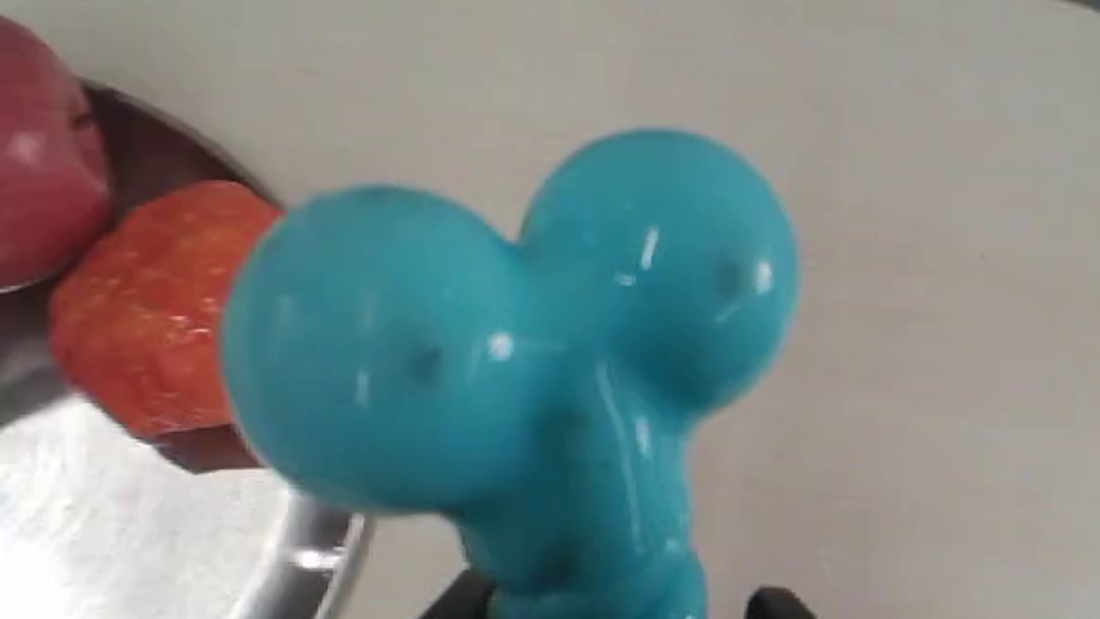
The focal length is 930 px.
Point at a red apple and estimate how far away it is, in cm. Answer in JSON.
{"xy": [52, 154], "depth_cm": 26.6}
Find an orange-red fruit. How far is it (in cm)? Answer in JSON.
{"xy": [137, 311], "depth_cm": 26.9}
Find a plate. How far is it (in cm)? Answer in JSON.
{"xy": [171, 576], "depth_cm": 30.9}
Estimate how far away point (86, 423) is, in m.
0.312
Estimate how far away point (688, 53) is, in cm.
40.8
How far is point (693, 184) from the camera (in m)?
0.092
